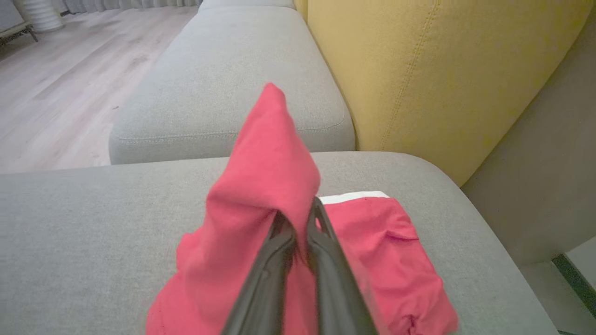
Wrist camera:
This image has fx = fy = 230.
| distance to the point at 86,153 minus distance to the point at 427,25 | 589 mm |
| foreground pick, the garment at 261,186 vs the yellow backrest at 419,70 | the garment |
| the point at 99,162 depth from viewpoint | 884 mm |
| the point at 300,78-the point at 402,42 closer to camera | the point at 402,42 |
